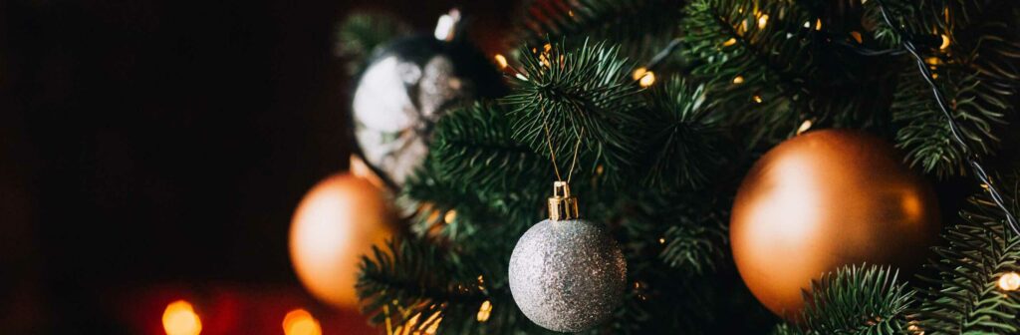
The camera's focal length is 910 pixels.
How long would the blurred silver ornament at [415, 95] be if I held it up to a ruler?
~90 mm
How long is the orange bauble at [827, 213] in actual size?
~79 mm
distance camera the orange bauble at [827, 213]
~353 mm
